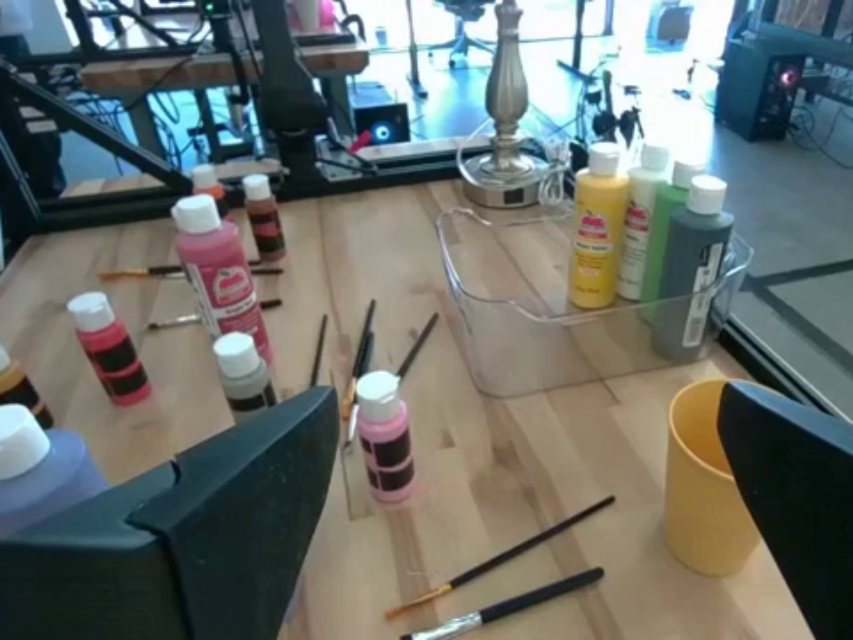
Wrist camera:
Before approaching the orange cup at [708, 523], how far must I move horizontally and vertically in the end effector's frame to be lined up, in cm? 11.5 cm right / 17.2 cm down
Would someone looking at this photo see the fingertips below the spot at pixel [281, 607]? no
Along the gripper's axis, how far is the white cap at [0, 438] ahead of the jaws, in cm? ~11.6 cm
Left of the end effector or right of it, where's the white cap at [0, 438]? left
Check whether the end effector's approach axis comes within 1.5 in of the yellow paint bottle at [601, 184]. no
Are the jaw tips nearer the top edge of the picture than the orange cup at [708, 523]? yes
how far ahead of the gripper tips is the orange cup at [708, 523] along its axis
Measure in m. ~0.173 m
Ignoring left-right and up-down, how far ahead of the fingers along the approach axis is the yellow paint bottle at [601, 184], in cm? ~43.2 cm
